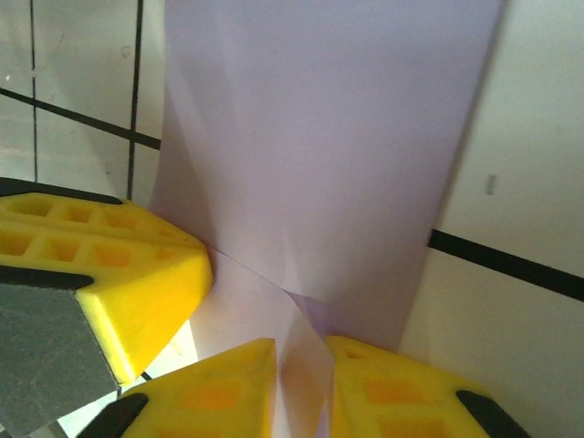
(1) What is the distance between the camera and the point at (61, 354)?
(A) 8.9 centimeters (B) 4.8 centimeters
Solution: (A) 8.9 centimeters
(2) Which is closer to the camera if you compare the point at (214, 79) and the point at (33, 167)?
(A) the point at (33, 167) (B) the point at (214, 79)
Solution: (B) the point at (214, 79)
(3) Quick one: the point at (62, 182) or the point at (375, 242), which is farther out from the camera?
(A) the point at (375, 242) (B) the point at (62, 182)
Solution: (B) the point at (62, 182)
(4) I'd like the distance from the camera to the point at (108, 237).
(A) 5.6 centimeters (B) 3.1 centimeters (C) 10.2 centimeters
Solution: (C) 10.2 centimeters
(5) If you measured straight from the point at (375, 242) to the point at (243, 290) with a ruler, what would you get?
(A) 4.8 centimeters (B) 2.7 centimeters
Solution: (A) 4.8 centimeters
